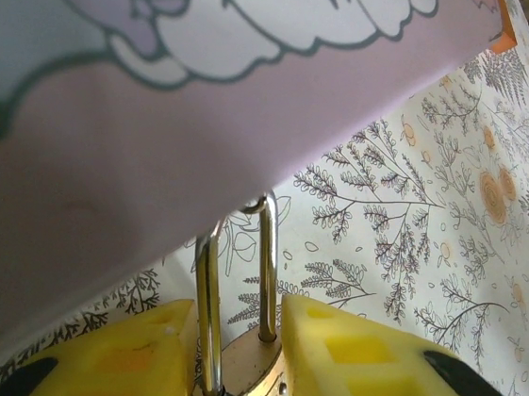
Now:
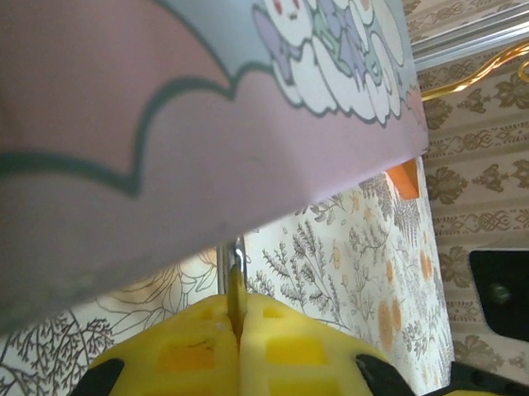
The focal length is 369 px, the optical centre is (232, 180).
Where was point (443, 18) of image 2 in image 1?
out of view
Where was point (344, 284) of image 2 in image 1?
[426, 160]
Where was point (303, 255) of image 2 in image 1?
[363, 139]
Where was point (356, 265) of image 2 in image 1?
[439, 138]
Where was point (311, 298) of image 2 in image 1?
[384, 181]
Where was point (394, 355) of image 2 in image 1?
[511, 227]
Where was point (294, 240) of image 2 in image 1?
hidden
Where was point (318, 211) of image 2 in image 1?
hidden
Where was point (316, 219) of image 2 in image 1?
hidden
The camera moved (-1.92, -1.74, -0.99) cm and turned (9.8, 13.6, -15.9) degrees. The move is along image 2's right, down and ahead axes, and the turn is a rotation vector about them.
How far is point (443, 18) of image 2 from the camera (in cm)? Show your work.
In image 1: out of view, so can't triangulate
Depth by eye: about 63.3 cm
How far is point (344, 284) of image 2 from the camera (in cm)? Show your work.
In image 1: (426, 160)
Lens distortion: small
With the camera's turn undone = (426, 160) rotated by (-9.8, -13.6, 15.9) degrees = (318, 260)
Parallax in x = 318 - 344 = -26 px
Pixels from centre = 318 - 232 = 86 px
Depth = (focal length * move right - pixels from centre * move ahead) / parallax = (369 * (-1.92) - 86 * (-0.99)) / (-26) = (-708.48 - (-85.14)) / (-26) = -623.34 / (-26) = 24.0 cm
